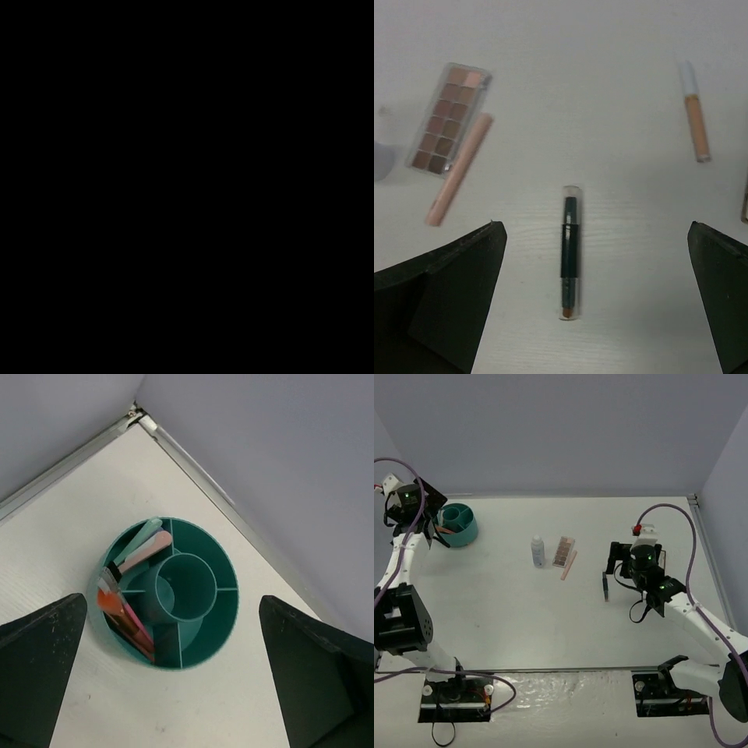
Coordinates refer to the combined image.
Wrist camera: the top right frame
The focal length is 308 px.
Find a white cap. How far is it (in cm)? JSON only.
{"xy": [688, 79], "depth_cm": 30.6}
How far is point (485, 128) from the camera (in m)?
0.330
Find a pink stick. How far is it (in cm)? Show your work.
Pixel: (459, 168)
Edges: (431, 226), (487, 114)
Size in the image = √((487 - 431)² + (226 - 114)²) = 125 px
Physical size ≈ 13.1 cm
Distance from the camera = focal length · physical size / size in the image = 308 · 13.1 / 125 = 32.3 cm
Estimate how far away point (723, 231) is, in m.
0.277
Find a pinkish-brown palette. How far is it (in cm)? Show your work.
Pixel: (450, 118)
Edges: (428, 171), (470, 67)
Size in the image = √((470 - 428)² + (171 - 67)²) = 112 px
Physical size ≈ 12.8 cm
Distance from the camera = focal length · physical size / size in the image = 308 · 12.8 / 112 = 35.2 cm
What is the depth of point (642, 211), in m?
0.291
